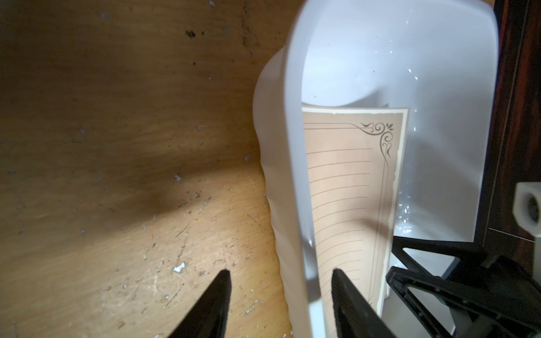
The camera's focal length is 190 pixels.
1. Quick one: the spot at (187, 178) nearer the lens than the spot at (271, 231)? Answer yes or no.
Yes.
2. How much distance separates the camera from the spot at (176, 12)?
From where the picture was taken, the spot at (176, 12) is about 10.2 centimeters away.
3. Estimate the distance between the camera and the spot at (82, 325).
The distance from the camera to the spot at (82, 325) is 10.3 centimeters.
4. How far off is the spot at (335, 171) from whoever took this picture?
The z-distance from the camera to the spot at (335, 171) is 16.9 centimeters.
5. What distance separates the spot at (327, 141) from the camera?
Measured from the camera, the spot at (327, 141) is 15.8 centimeters away.
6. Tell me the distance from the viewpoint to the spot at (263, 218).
The spot at (263, 218) has a depth from the camera of 15.4 centimeters.
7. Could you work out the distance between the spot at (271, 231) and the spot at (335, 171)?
The distance of the spot at (271, 231) from the spot at (335, 171) is about 7.5 centimeters.
